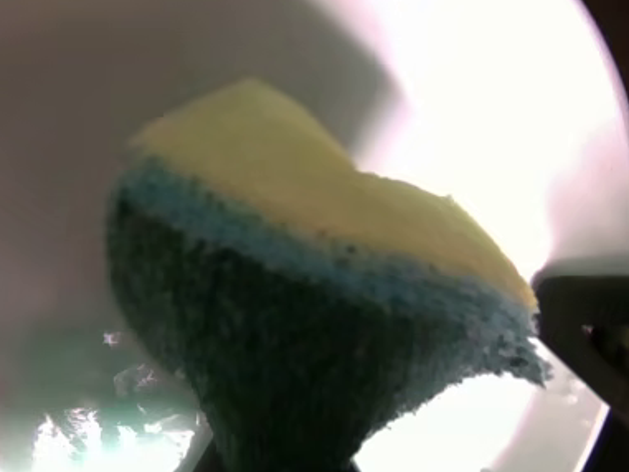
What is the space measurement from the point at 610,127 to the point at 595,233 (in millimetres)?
27

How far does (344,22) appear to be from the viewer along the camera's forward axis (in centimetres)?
10.5

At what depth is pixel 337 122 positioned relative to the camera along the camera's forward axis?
11.3cm

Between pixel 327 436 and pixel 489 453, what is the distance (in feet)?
0.353

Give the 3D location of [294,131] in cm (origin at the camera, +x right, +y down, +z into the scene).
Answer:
(-0.4, -2.0, 10.4)

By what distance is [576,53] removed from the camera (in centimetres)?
11.6

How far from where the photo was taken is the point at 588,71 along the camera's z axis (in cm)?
11.8

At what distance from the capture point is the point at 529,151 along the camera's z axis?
0.128 metres

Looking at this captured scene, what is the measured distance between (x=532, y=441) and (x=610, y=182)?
7.9 cm

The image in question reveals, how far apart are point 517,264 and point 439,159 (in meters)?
0.037

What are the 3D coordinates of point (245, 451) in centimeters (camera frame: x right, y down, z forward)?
(-1.0, 3.1, 7.6)

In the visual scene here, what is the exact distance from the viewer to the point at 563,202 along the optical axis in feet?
0.441

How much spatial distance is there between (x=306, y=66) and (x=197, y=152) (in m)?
0.029

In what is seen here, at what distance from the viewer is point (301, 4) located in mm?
100

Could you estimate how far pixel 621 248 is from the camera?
14.0 cm

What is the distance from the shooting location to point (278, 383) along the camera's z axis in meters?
0.076

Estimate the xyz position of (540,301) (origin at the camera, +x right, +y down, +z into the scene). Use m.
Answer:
(0.057, 0.017, 0.141)

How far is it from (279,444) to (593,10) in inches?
4.76
